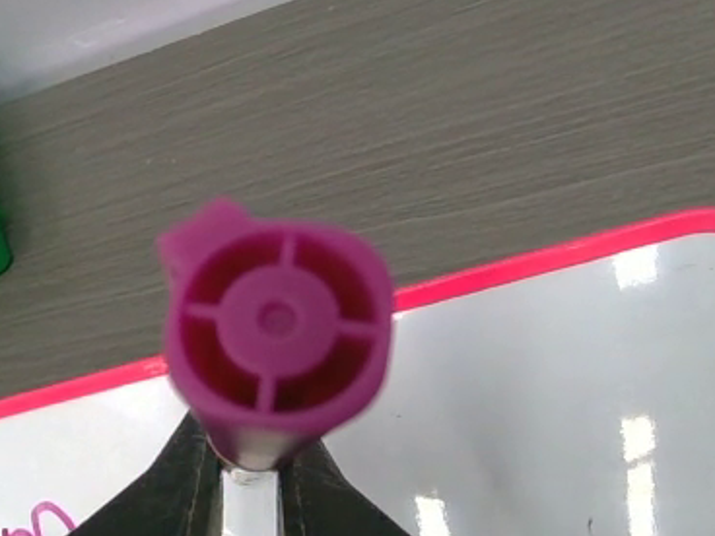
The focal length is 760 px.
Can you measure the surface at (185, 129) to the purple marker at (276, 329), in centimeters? roughly 48.7 cm
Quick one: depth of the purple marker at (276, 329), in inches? roughly 2.1 in
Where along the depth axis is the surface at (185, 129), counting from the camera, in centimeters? roughly 51.8 cm
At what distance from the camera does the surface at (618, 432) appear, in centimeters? roughly 18.8 cm
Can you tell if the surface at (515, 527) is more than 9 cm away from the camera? yes
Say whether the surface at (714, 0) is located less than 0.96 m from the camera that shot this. yes
